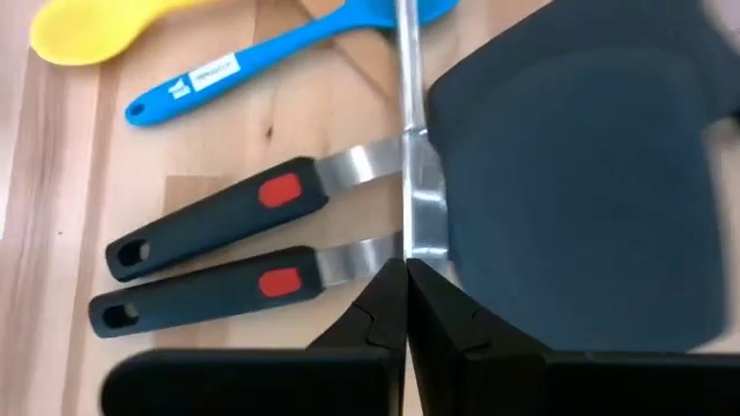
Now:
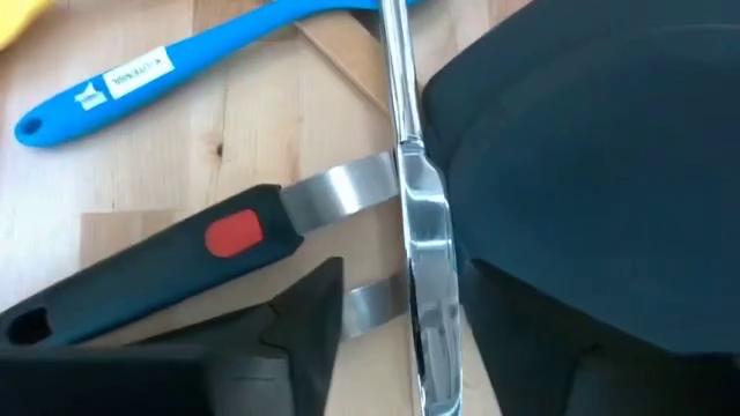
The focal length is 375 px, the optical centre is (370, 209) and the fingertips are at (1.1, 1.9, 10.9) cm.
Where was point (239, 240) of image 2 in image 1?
[284, 195]
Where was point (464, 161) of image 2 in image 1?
[457, 146]
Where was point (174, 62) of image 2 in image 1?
[240, 65]
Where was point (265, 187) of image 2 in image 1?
[303, 159]
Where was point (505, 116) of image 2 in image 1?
[489, 111]
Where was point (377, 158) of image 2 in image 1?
[388, 141]
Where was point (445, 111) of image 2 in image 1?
[445, 107]
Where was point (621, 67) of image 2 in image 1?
[573, 78]
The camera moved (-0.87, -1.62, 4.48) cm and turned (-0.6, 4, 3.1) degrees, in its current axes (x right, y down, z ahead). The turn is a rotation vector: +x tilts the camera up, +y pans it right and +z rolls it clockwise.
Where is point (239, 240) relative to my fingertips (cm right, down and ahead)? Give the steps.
Match in image 1: (284, 195)
Lens distortion: small
Corrected for the turn = (284, 195) rotated by (0.6, -4, -3.1) degrees = (255, 196)
Parallax in y = 196 − 240 = -44 px
Pixels from centre = 196 − 209 = -13 px
Depth = (focal length × move down − pixels from centre × move ahead) / parallax = (375 × (-1.62) − (-13) × 4.48) / (-44) = (-607.5 − (-58.24)) / (-44) = -549.26 / (-44) = 12.5 cm
Right of the camera = (x − centre x) × depth / focal length = (239 − 370) × 12.5 / 375 = -4.4 cm
Down from the camera = (y − centre y) × depth / focal length = (240 − 209) × 12.5 / 375 = 1.0 cm
Offset = (right, down, depth) − fingertips = (-4.4, 1.0, 12.5) − (1.1, 1.9, 10.9) = (-5.5, -0.9, 1.6) cm
Between the fingers? no
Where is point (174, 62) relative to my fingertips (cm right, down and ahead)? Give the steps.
Match in image 1: (240, 65)
Lens distortion: small
Corrected for the turn = (240, 65) rotated by (0.6, -4, -3.1) degrees = (201, 65)
Parallax in x = 201 − 174 = 27 px
Pixels from centre = 201 − 370 = -169 px
Depth = (focal length × move right − pixels from centre × move ahead) / parallax = (375 × (-0.87) − (-169) × 4.48) / 27 = (-326.25 − (-757.12)) / 27 = 430.87 / 27 = 16.0 cm
Right of the camera = (x − centre x) × depth / focal length = (174 − 370) × 16.0 / 375 = -8.4 cm
Down from the camera = (y − centre y) × depth / focal length = (62 − 209) × 16.0 / 375 = -6.3 cm
Offset = (right, down, depth) − fingertips = (-8.4, -6.3, 16.0) − (1.1, 1.9, 10.9) = (-9.5, -8.2, 5.1) cm
Between the fingers? no
